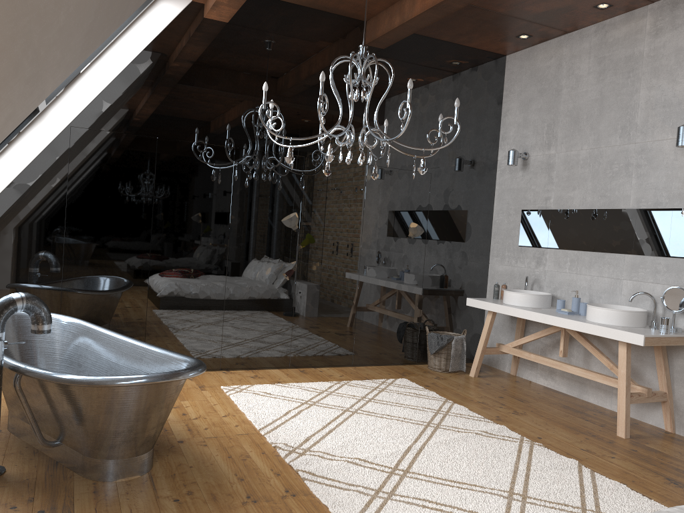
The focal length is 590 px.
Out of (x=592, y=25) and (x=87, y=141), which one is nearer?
(x=87, y=141)

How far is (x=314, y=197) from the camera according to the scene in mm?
5595

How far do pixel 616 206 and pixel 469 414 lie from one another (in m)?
2.18

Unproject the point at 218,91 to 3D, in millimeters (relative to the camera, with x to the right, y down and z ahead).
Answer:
(-1073, -1433, 5155)

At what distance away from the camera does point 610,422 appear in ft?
15.1

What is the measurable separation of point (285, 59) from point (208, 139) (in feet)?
3.42

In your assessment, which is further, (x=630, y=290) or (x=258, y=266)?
(x=258, y=266)

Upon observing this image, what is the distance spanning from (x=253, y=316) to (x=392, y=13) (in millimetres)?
2984

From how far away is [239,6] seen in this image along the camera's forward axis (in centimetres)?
474

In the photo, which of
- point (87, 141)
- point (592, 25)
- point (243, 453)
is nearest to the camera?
point (243, 453)

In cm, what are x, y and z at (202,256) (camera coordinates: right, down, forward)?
(-123, 0, 519)

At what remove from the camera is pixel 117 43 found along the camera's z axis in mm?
4757

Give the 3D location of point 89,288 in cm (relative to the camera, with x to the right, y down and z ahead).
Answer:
(-205, 26, 482)

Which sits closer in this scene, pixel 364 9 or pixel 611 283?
pixel 611 283

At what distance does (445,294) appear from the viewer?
6.29 meters

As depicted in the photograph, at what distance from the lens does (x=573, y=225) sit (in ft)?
17.8

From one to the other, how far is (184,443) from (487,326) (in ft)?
10.7

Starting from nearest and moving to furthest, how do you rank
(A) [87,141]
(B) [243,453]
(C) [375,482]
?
1. (C) [375,482]
2. (B) [243,453]
3. (A) [87,141]

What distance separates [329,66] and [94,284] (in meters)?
2.87

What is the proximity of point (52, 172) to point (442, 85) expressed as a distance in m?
3.78

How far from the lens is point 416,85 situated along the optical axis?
597 centimetres

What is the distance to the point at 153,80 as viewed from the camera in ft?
16.2

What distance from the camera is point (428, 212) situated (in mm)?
6133
